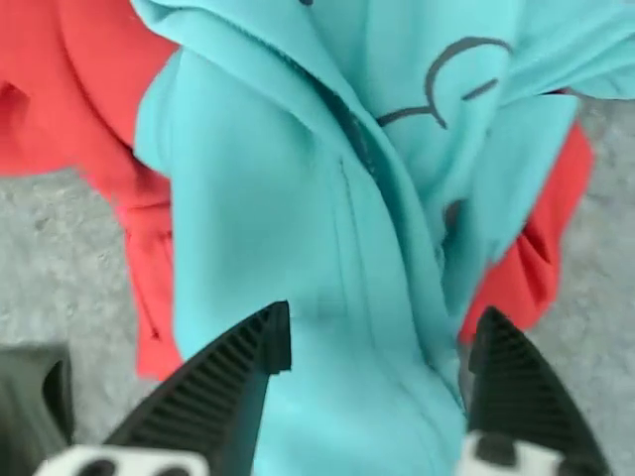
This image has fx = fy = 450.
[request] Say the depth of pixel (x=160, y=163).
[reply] 16.9 centimetres.
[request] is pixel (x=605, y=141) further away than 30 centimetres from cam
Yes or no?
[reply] No.
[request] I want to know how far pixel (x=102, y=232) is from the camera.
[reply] 18.9 centimetres.
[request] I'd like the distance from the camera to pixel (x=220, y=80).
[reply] 14.9 centimetres.
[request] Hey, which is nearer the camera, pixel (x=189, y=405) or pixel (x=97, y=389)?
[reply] Pixel (x=189, y=405).
